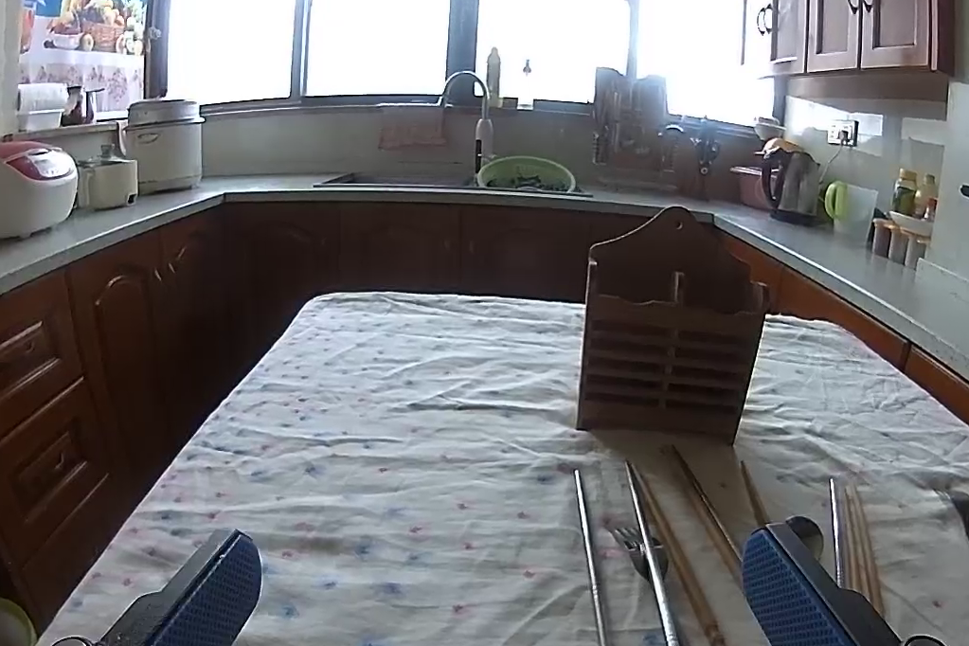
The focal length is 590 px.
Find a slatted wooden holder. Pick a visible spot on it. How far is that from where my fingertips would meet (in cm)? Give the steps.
Where the fingertips would meet: at (496, 514), depth ≈ 13.1 cm
Slatted wooden holder: at (675, 310), depth ≈ 43.7 cm
Forward = object depth − fingertip depth = 43.7 − 13.1 = 30.6 cm
Right of the fingertips ≈ 13.8 cm
Down from the fingertips ≈ -7.4 cm
Total distance = √(forward² + right² + down²) = √(30.6² + 13.8² + (-7.4)²) = 34.4 cm
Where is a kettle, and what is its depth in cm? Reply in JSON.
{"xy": [791, 177], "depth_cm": 154.3}
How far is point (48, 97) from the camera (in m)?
1.250
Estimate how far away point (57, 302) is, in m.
0.868
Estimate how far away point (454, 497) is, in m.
0.386
